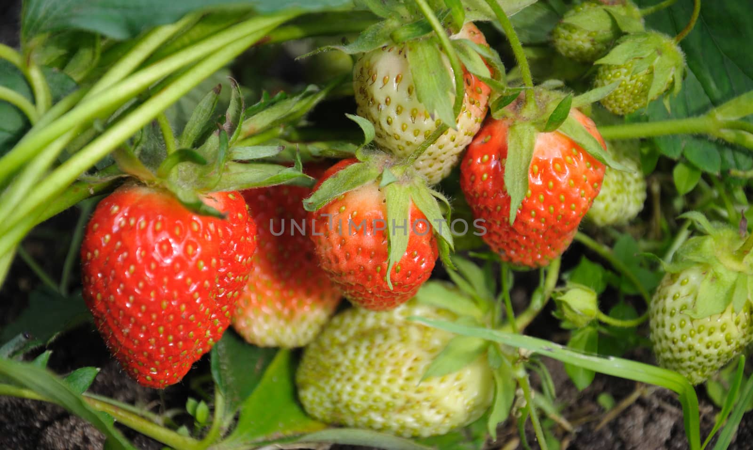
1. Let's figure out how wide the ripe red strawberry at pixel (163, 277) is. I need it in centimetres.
3.5 cm.
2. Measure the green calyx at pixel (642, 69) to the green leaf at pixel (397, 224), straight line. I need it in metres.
0.062 m.
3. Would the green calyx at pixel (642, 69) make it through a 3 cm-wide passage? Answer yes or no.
Yes.
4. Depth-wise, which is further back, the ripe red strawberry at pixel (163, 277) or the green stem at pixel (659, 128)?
The green stem.
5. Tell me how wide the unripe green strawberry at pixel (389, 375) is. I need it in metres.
0.029 m.
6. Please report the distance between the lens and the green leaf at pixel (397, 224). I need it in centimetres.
19.3 cm.
